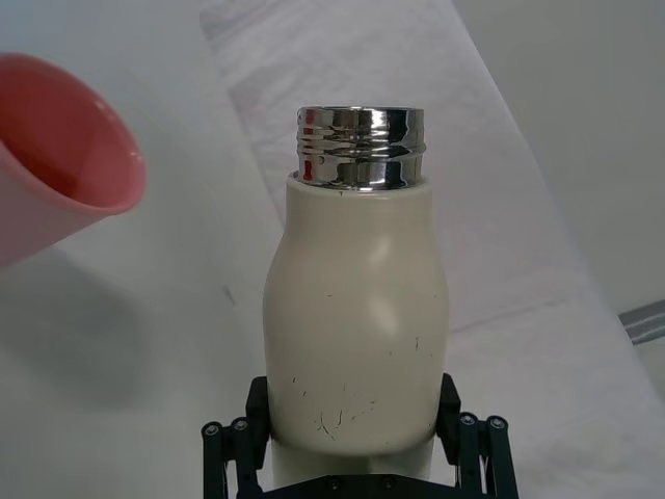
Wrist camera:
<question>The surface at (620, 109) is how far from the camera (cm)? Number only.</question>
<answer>66.4</answer>
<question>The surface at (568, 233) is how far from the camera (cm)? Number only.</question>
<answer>47.0</answer>
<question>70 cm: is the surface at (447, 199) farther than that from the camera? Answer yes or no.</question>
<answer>No</answer>
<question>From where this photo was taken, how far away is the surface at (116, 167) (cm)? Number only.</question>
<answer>18.6</answer>
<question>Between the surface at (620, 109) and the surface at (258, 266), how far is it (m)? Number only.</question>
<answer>0.649</answer>
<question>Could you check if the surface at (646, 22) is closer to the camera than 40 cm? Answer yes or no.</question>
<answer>No</answer>
